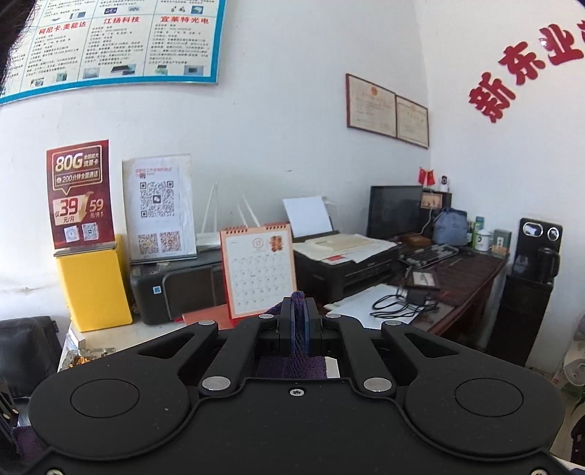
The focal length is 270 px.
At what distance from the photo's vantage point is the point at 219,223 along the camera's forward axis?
1.03 m

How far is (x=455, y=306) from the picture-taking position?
80.6 centimetres

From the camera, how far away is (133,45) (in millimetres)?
682

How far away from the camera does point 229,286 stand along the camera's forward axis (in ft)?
2.00

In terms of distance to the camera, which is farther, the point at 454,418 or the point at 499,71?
the point at 499,71

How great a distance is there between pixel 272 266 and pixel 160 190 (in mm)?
400

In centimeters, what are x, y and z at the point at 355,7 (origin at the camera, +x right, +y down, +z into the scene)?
(35.9, -140.4, 119.3)

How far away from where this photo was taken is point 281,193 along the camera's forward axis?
3.864ft

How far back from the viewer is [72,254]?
0.56 m

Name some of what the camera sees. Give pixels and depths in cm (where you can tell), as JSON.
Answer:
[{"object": "glass ashtray", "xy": [85, 356]}, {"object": "desk calendar", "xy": [258, 268], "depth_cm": 63.3}, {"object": "black printer", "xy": [175, 289], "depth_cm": 68.4}, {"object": "cluttered wooden desk", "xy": [456, 274], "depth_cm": 107.4}, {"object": "yellow box", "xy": [91, 289], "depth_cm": 60.2}, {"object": "towel", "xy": [299, 343]}]

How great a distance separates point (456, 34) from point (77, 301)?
2571 mm

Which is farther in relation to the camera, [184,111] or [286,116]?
[286,116]

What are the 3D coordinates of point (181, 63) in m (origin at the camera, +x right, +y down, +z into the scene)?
(-0.432, -0.654, 0.806)

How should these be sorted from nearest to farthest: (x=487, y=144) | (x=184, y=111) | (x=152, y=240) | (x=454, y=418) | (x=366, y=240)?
(x=454, y=418)
(x=152, y=240)
(x=184, y=111)
(x=366, y=240)
(x=487, y=144)

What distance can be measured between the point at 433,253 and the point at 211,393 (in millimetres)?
1440

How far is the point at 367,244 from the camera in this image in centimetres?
104.5

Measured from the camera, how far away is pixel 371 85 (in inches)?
53.51

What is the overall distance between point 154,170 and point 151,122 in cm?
28.6
